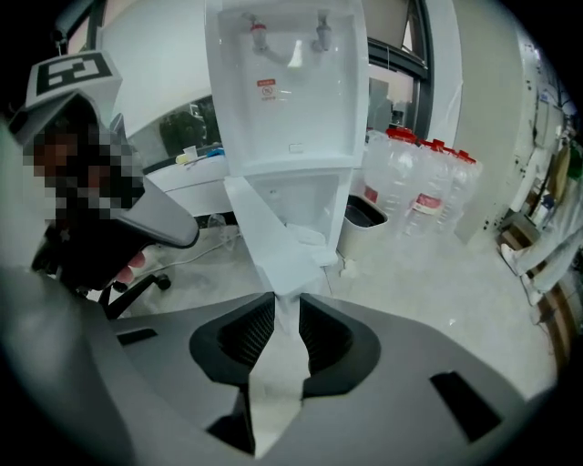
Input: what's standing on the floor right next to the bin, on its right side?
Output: clear plastic bottles with red caps
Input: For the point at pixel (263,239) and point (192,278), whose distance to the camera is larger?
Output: point (192,278)
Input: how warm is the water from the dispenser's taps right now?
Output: Can't tell the water temperature from a photo.
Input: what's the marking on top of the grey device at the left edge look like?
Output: It's a blocky black and white square pattern, like a fiducial tag.
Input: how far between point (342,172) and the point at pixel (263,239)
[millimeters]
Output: 296
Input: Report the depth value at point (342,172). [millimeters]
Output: 328
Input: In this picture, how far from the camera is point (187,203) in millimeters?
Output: 679
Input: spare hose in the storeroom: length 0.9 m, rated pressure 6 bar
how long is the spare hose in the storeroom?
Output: 0.9 m
